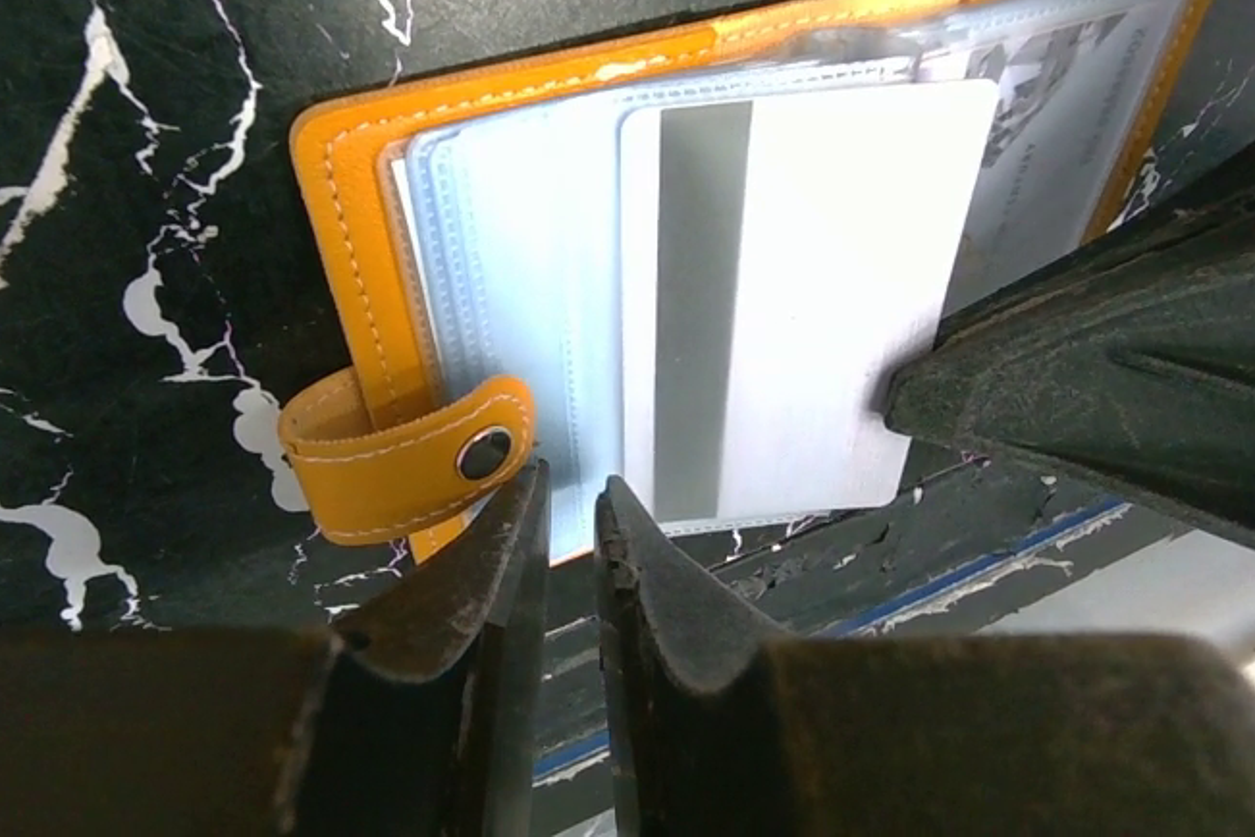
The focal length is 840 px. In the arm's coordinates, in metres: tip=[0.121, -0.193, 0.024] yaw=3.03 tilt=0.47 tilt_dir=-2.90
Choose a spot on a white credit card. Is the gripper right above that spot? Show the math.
White credit card: at (797, 191)
Where the gripper would land: (560, 469)
Gap right in the picture ≈ 0.036 m
Gap up in the picture ≈ 0.051 m
Picture right, in the arm's axes = (cos(yaw), sin(yaw)) = (cos(3.03), sin(3.03)) = (-0.994, 0.111)
Picture up, in the arm's axes = (-sin(yaw), cos(yaw)) = (-0.111, -0.994)
Move = gap right × picture right + gap up × picture up = 0.036 × (-0.994, 0.111) + 0.051 × (-0.111, -0.994) = (-0.041, -0.047) m
Target = tip + move = (0.121, -0.193) + (-0.041, -0.047) = (0.080, -0.240) m
Distance to move = √((-0.041)² + (-0.047)²) = 0.062 m
Lined up (within 0.02 m)? 0.062 ≥ 0.02, so no
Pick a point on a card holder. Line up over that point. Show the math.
Card holder: at (382, 427)
Where the gripper would land: (560, 469)
Gap right in the picture ≈ -0.029 m
Gap up in the picture ≈ 0.023 m
Picture right, in the arm's axes = (cos(yaw), sin(yaw)) = (cos(3.03), sin(3.03)) = (-0.994, 0.111)
Picture up, in the arm's axes = (-sin(yaw), cos(yaw)) = (-0.111, -0.994)
Move = gap right × picture right + gap up × picture up = -0.029 × (-0.994, 0.111) + 0.023 × (-0.111, -0.994) = (0.026, -0.026) m
Target = tip + move = (0.121, -0.193) + (0.026, -0.026) = (0.147, -0.219) m
Distance to move = √(0.026² + (-0.026)²) = 0.037 m
Lined up before moving (within 0.02 m)? 0.037 ≥ 0.02, so no
